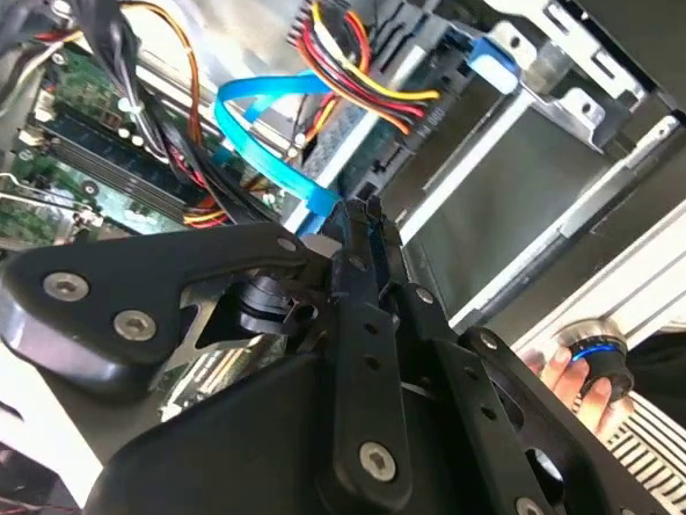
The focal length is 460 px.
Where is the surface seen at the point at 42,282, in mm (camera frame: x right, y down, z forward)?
(-45, 4, 67)

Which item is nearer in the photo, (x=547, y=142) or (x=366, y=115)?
(x=366, y=115)

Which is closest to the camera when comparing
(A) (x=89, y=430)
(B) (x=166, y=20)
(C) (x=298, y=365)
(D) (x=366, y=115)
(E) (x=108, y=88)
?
(A) (x=89, y=430)

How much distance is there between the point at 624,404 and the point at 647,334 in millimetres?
75

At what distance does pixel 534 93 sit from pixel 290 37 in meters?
0.089

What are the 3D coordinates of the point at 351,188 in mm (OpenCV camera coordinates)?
(3, -27, 179)

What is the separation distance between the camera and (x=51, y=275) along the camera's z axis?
6.9 centimetres

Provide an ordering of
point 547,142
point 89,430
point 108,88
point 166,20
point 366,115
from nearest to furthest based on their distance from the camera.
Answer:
point 89,430 < point 366,115 < point 547,142 < point 166,20 < point 108,88

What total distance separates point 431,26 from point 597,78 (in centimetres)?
6.0

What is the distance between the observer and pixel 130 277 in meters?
0.077

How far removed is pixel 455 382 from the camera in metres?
0.088

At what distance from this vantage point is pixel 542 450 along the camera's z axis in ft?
0.321

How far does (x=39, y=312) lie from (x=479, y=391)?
2.97 inches

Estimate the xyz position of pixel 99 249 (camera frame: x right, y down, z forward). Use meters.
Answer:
(-0.043, -0.001, 0.079)

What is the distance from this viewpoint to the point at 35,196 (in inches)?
11.84

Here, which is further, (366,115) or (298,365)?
(366,115)

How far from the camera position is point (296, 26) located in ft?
0.543

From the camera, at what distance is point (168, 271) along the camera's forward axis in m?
0.083

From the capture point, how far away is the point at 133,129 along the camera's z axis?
0.286 metres

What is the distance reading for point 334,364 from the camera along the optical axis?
0.258ft

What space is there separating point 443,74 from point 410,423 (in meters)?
0.120

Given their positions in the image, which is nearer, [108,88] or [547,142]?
[547,142]
